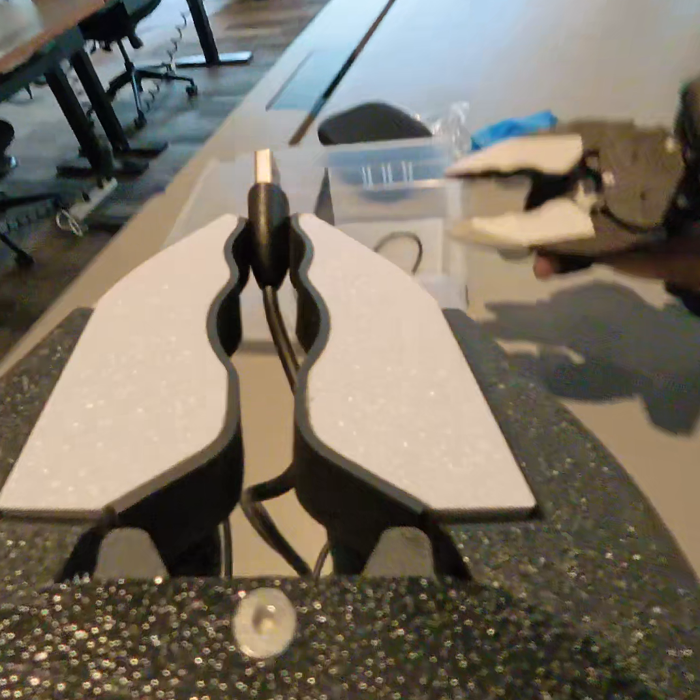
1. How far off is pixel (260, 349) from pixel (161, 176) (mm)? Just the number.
2047
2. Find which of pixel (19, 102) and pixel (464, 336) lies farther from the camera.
pixel (19, 102)
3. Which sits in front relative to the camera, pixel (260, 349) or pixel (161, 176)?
pixel (260, 349)
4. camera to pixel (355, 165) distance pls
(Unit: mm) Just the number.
590
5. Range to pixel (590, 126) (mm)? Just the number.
379
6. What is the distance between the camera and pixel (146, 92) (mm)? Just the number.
2879
